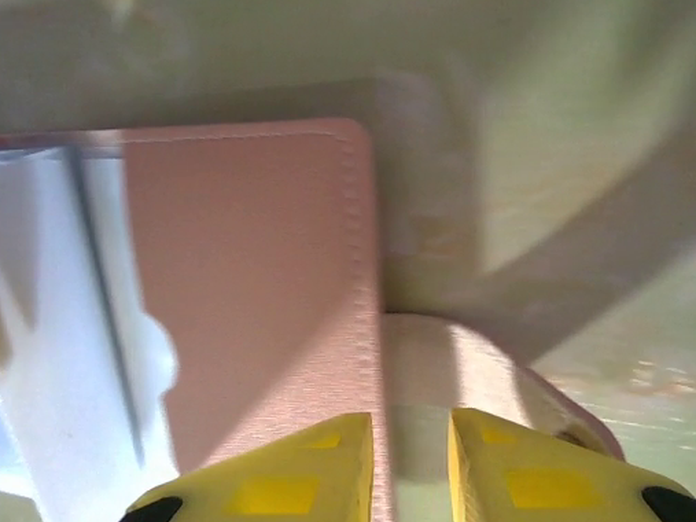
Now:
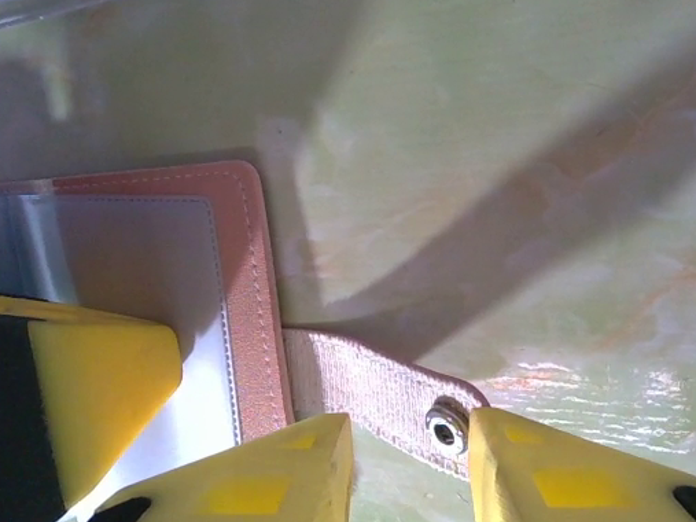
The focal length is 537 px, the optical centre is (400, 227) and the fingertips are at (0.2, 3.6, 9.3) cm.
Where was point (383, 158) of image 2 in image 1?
[526, 126]
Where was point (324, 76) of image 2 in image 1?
[460, 25]
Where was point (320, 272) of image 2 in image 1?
[438, 253]
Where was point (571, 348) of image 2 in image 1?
out of view
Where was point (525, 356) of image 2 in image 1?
[676, 360]
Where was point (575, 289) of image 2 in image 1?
out of view
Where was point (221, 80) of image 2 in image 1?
[332, 25]
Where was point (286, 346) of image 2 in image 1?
[388, 334]
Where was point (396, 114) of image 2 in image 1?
[546, 75]
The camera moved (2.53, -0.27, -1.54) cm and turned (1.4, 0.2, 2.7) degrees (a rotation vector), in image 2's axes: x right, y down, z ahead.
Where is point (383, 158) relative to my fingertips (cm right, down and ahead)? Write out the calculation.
In image 1: (526, 126)
Lens distortion: small
With the camera's turn undone = (526, 126) rotated by (-1.4, -0.2, -2.7) degrees = (519, 134)
Parallax in x = 519 − 383 = 136 px
Pixels from centre = 519 − 400 = 119 px
Depth = (focal length × move right − pixels from centre × move ahead) ÷ parallax = (537 × 2.53 − 119 × (-1.54)) ÷ 136 = (1358.61 − (-183.26)) ÷ 136 = 1541.87 ÷ 136 = 11.3 cm
Right of the camera = (x − centre x) × depth ÷ focal length = (383 − 400) × 11.3 ÷ 537 = -0.4 cm
Down from the camera = (y − centre y) × depth ÷ focal length = (158 − 227) × 11.3 ÷ 537 = -1.5 cm
Offset = (right, down, depth) − fingertips = (-0.4, -1.5, 11.3) − (0.2, 3.6, 9.3) = (-0.6, -5.1, 2.0) cm
Is that point where the fingertips would close? no
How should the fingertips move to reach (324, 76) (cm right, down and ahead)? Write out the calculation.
In image 1: (460, 25)
Lens distortion: small
With the camera's turn undone = (460, 25) rotated by (-1.4, -0.2, -2.7) degrees = (448, 37)
Parallax in x = 448 − 324 = 124 px
Pixels from centre = 448 − 400 = 48 px
Depth = (focal length × move right − pixels from centre × move ahead) ÷ parallax = (537 × 2.53 − 48 × (-1.54)) ÷ 124 = (1358.61 − (-73.92)) ÷ 124 = 1432.53 ÷ 124 = 11.6 cm
Right of the camera = (x − centre x) × depth ÷ focal length = (324 − 400) × 11.6 ÷ 537 = -1.6 cm
Down from the camera = (y − centre y) × depth ÷ focal length = (76 − 227) × 11.6 ÷ 537 = -3.3 cm
Offset = (right, down, depth) − fingertips = (-1.6, -3.3, 11.6) − (0.2, 3.6, 9.3) = (-1.8, -6.9, 2.3) cm
Is that point where the fingertips would close? no
